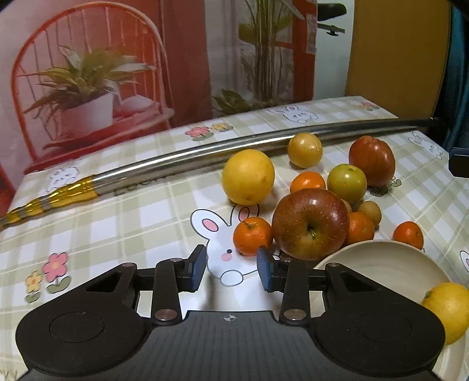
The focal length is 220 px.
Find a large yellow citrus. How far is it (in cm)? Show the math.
Position in the image: (248, 175)
Endpoints: (248, 149), (248, 205)
Apparent span = 205 − 149 = 56 px
Real span ≈ 5.7 cm
Depth = focal length × real span ÷ apparent span = 220 × 5.7 ÷ 56 = 22.4 cm
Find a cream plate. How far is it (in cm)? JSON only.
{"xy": [401, 268], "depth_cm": 14.9}
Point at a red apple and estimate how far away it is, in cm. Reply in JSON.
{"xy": [310, 220], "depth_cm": 15.2}
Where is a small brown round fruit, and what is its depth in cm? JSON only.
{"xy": [368, 208], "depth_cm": 18.9}
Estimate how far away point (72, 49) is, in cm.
29.7
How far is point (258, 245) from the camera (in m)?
0.175
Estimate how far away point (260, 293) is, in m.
0.162
